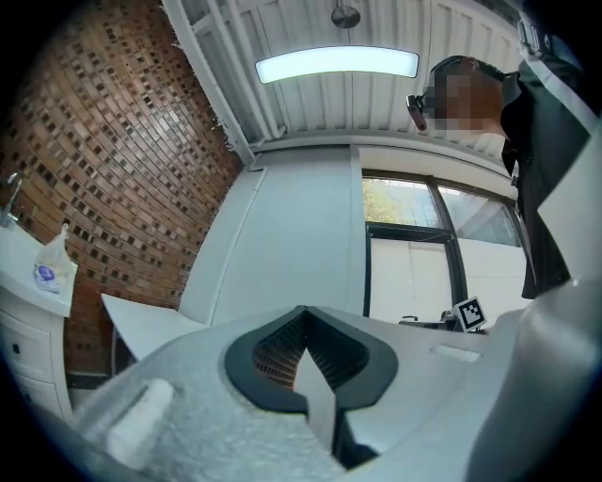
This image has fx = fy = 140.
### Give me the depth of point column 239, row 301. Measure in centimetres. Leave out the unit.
85.7

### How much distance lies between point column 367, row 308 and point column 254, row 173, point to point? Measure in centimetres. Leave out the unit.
172.2

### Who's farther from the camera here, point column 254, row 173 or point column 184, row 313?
point column 254, row 173

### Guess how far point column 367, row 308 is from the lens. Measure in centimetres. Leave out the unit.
90.4

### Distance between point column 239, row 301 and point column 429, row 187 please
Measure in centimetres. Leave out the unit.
225.7

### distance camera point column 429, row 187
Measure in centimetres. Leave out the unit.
132.3

